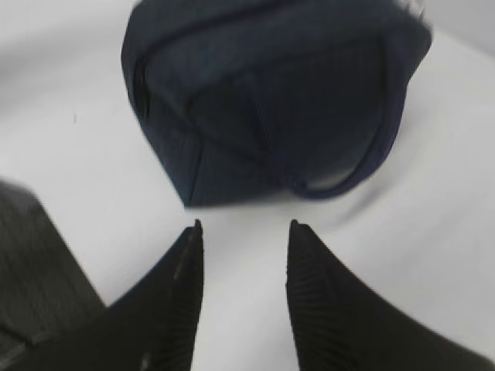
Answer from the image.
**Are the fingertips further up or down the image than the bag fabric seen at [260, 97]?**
down

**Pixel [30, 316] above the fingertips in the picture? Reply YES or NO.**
NO

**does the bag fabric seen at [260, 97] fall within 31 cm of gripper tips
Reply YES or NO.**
YES

